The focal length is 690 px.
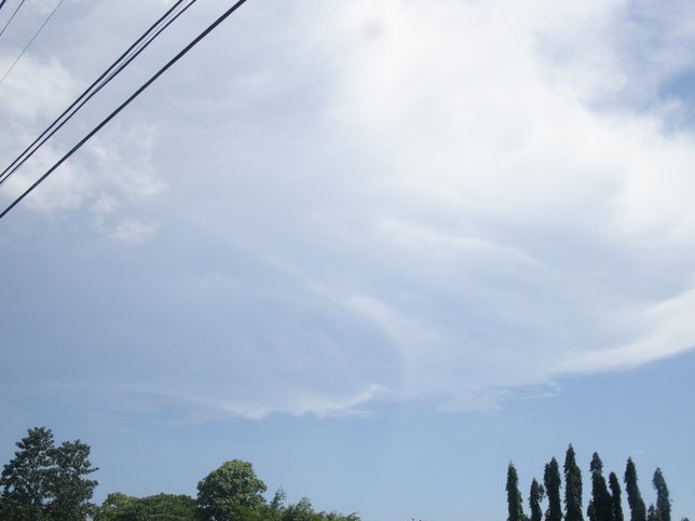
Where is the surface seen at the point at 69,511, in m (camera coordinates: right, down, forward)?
(-21.65, 19.62, 54.12)

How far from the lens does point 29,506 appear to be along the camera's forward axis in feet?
174

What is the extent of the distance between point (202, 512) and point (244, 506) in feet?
12.0

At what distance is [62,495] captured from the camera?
2137 inches

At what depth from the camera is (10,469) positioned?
2123 inches

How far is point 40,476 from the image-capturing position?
54554 millimetres

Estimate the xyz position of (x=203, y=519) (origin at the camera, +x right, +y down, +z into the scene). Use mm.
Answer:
(-10897, 19628, 52329)

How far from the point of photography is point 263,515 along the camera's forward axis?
48668 mm

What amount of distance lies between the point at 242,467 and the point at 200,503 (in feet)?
14.7

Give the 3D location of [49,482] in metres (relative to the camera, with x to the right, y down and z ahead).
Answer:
(-23.41, 17.46, 54.56)

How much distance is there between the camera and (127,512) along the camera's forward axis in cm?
5752

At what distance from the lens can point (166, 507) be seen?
191 ft

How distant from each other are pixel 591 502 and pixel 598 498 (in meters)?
0.56

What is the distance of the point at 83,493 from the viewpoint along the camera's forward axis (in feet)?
181

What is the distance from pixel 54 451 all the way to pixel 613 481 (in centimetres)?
4423

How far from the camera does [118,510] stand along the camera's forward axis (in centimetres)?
6397
